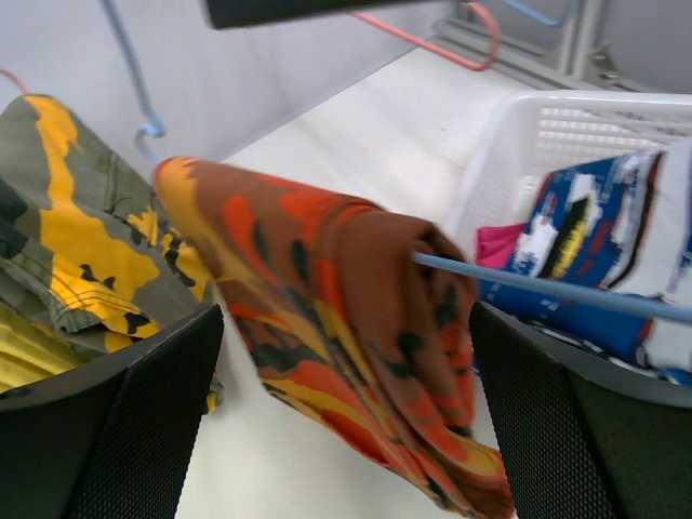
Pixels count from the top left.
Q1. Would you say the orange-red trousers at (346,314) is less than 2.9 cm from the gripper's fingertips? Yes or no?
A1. yes

